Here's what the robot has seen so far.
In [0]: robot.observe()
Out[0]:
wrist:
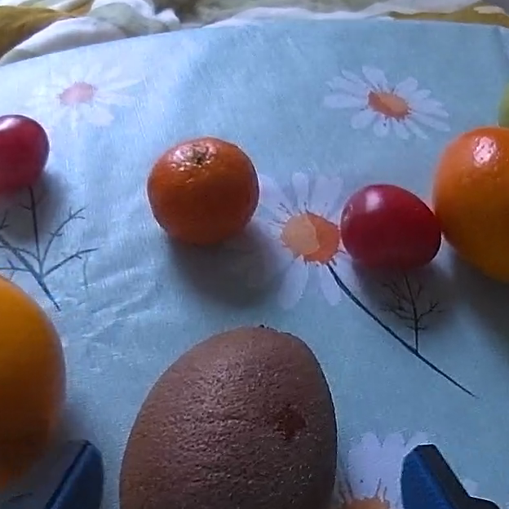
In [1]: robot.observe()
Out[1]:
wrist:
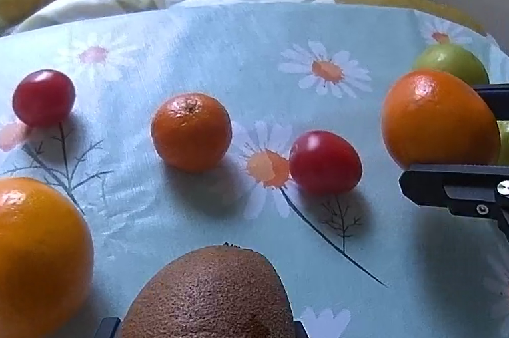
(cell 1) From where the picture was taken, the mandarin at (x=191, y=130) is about 17 centimetres away.
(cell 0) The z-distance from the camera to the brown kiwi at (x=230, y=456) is 10 centimetres.
